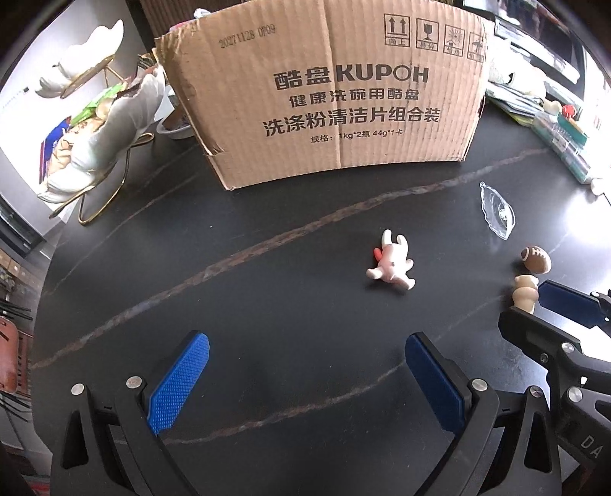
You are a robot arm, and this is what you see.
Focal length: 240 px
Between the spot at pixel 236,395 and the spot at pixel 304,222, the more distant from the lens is the spot at pixel 304,222.
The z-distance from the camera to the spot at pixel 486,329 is 11.6 cm.
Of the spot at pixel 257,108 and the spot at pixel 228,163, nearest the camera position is the spot at pixel 257,108.
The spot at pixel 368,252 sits 15.5 cm from the camera.
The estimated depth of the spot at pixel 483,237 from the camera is 14.5 cm.
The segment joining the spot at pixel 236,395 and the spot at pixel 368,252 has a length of 12.6 cm.
